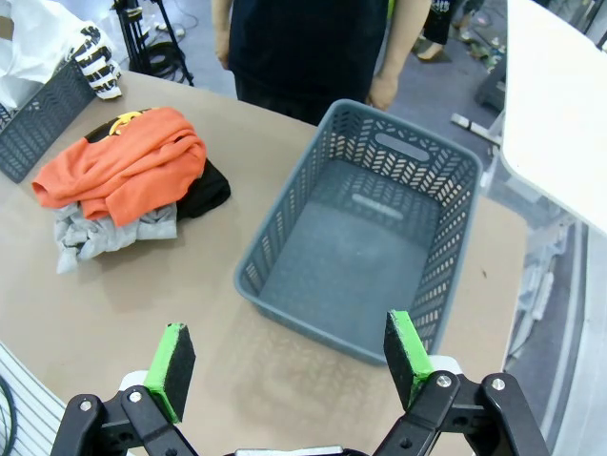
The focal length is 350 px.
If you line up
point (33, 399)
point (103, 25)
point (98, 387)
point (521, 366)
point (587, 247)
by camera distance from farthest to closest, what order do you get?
point (103, 25), point (587, 247), point (521, 366), point (33, 399), point (98, 387)

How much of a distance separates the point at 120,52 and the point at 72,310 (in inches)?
79.34

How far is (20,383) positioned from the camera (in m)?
0.482

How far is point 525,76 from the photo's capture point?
0.751 metres

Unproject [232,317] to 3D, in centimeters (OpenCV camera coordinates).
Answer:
(-9.6, 11.9, 44.9)

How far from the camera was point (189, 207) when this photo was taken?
1.593 ft

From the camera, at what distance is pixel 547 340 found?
4.245 ft

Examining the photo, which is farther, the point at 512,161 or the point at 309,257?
the point at 512,161

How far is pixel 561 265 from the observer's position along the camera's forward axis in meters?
1.450

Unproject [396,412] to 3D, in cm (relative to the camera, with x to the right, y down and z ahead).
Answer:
(12.4, 24.3, 40.2)

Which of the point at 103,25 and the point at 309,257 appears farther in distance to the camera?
the point at 103,25

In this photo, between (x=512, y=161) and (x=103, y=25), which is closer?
(x=512, y=161)

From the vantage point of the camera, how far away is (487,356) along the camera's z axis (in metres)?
0.434

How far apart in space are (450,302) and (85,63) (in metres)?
0.717

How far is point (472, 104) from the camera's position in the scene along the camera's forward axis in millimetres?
1911

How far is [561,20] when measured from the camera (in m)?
1.027

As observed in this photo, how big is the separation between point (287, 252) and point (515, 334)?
134.4 cm

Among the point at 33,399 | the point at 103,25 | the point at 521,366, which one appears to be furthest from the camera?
the point at 103,25

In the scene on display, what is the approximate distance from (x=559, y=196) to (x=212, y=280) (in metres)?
0.684

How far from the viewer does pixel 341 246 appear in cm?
49.6

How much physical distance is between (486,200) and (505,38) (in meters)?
2.831

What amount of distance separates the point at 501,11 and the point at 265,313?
3.786 m

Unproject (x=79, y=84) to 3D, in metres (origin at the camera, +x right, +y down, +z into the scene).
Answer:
(-0.455, -0.295, 0.559)
